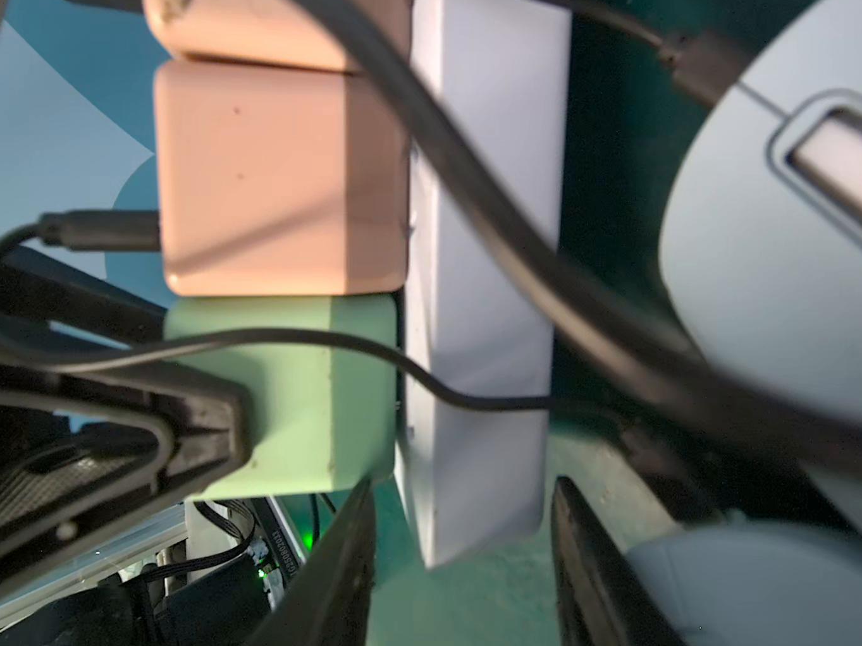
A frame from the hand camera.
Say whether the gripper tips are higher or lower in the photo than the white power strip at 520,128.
lower

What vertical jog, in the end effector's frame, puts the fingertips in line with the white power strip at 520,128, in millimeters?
up by 76 millimeters

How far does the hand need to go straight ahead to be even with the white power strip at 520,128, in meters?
0.015 meters

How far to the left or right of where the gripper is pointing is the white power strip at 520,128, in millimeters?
right by 11 millimeters

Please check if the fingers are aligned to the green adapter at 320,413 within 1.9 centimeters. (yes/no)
no

